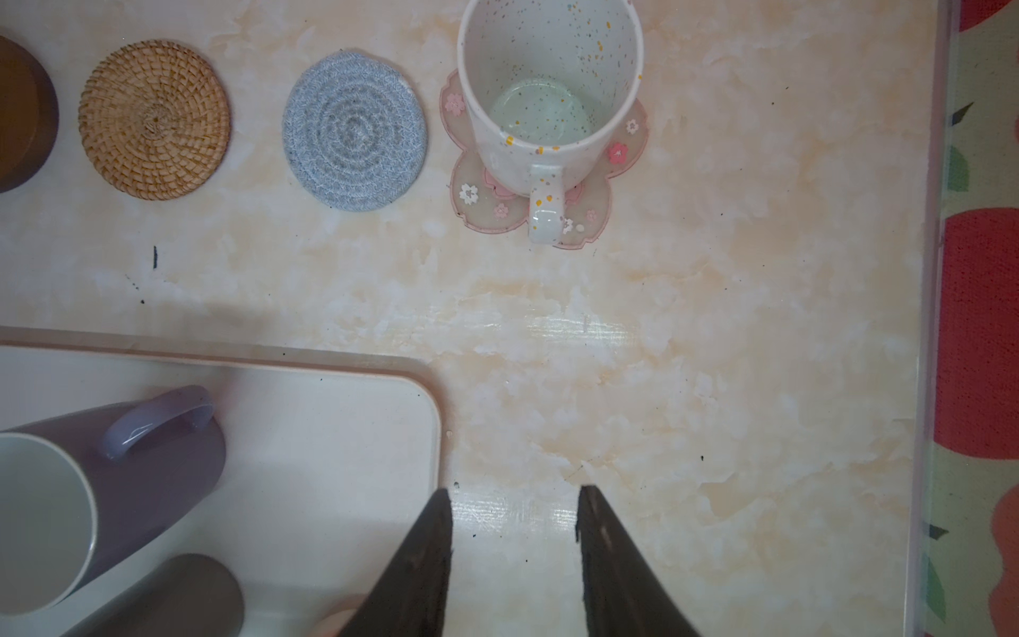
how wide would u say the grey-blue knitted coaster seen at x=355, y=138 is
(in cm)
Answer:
10.7 centimetres.
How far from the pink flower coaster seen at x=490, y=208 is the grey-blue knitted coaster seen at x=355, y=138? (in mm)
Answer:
109 millimetres.
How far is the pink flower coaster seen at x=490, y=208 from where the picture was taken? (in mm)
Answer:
266 millimetres.
